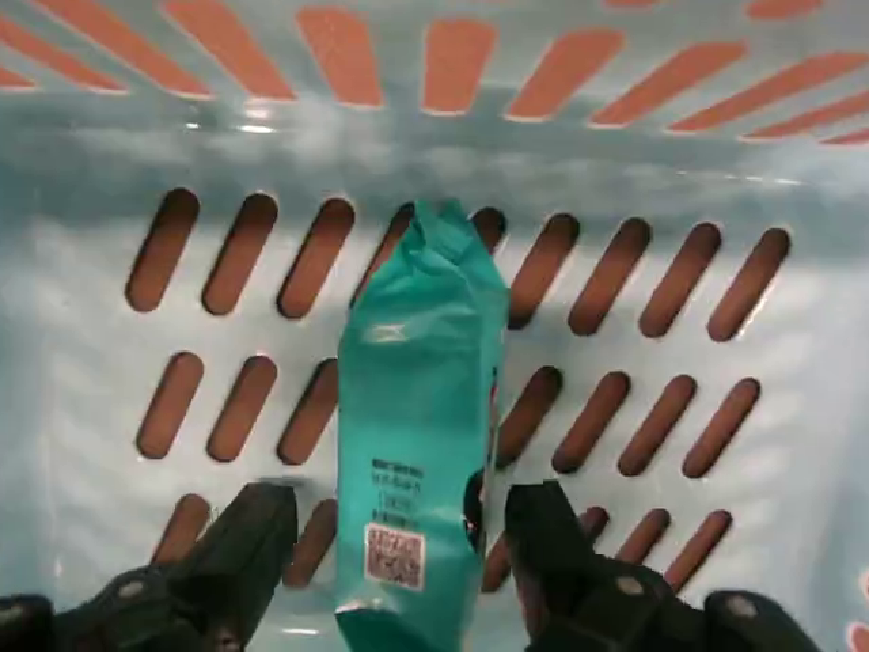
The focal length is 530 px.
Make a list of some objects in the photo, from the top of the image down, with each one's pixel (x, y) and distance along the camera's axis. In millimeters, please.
- light blue plastic basket: [196, 196], 147 mm
- teal plastic snack package: [420, 357], 115 mm

